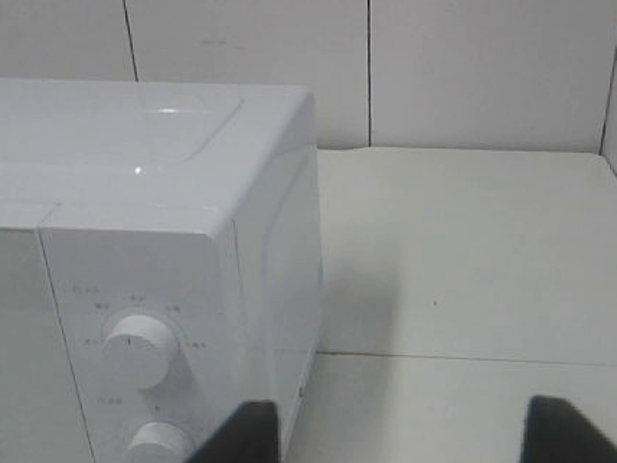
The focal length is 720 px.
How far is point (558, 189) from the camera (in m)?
1.056
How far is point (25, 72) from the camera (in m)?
1.086
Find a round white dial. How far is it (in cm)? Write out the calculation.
Position in the image: (141, 345)
Endpoints: (108, 335), (171, 366)
Span in pixels = sqrt((171 - 108)**2 + (366 - 335)**2) = 70 px
True span ~ 3.6 cm
Distance from the camera = focal length * true span / span in pixels = 720 * 3.6 / 70 = 37.0 cm
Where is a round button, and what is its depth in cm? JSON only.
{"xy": [160, 446], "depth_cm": 41.3}
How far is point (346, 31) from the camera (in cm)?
104.9
